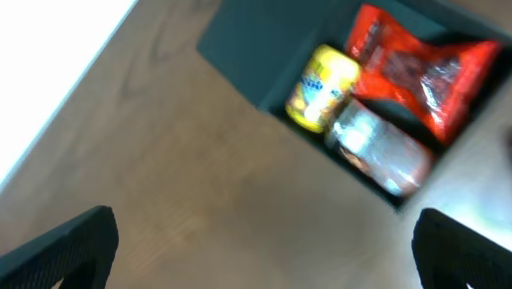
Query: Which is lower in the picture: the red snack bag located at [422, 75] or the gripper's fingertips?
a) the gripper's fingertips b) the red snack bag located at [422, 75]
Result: a
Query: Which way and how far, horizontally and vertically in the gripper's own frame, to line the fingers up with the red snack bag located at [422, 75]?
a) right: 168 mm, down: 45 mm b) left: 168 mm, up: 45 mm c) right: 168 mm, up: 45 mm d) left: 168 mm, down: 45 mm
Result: a
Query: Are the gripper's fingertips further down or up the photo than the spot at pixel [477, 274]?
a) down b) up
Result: b
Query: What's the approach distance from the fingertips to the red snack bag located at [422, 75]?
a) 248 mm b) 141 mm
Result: a
